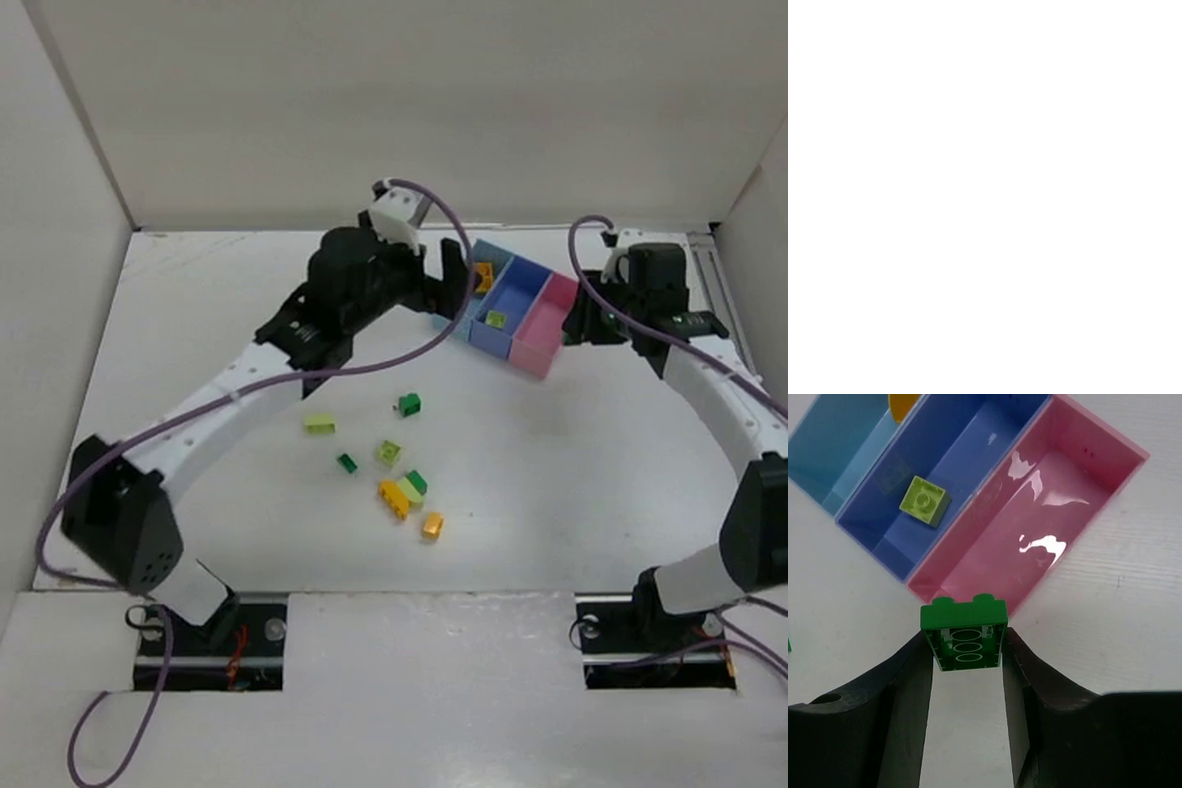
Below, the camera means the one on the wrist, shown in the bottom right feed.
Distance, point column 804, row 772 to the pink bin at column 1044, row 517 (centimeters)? Roughly 26.4 centimeters.
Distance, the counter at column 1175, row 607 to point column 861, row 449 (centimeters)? Roughly 31.8 centimeters.
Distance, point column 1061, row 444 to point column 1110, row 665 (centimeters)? Roughly 18.7 centimeters.
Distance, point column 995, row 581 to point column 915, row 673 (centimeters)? Roughly 19.4 centimeters.
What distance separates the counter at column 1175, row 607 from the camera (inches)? Roughly 10.5 inches from the viewpoint.
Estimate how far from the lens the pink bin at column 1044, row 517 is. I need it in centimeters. Approximately 28.1 centimeters.
